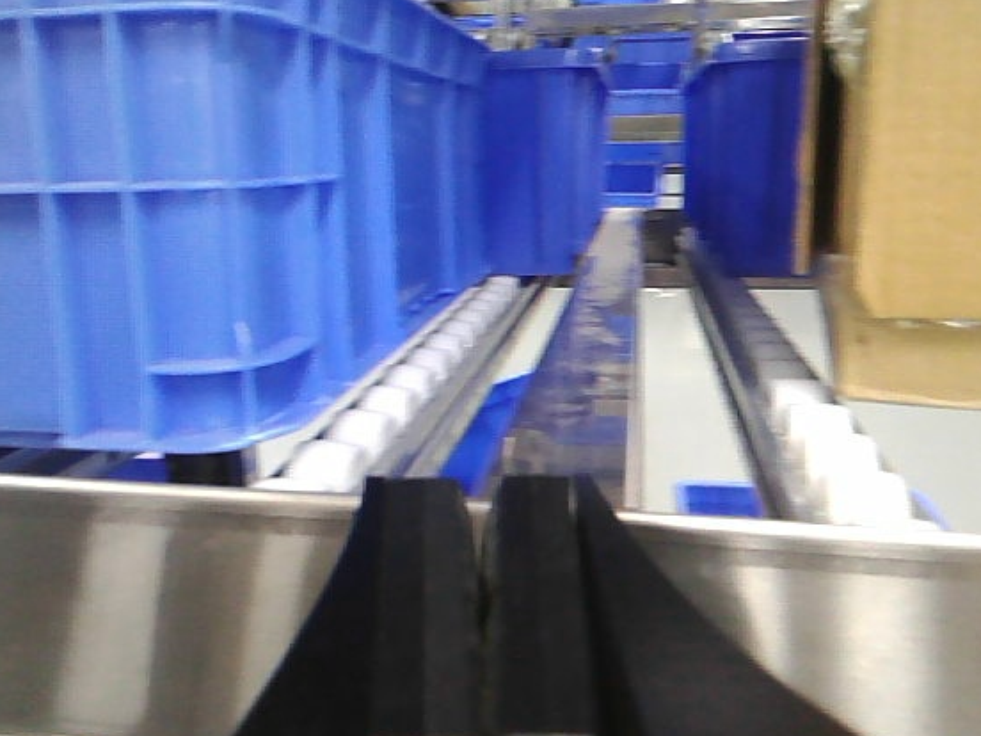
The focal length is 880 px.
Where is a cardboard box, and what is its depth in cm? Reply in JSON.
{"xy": [926, 127], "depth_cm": 32.8}
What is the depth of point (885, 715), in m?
0.190
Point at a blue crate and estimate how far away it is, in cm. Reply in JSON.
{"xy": [176, 228], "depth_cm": 27.1}
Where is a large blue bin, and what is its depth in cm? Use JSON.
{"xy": [745, 98], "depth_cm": 65.3}
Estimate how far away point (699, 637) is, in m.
0.079
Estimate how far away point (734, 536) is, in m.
0.188
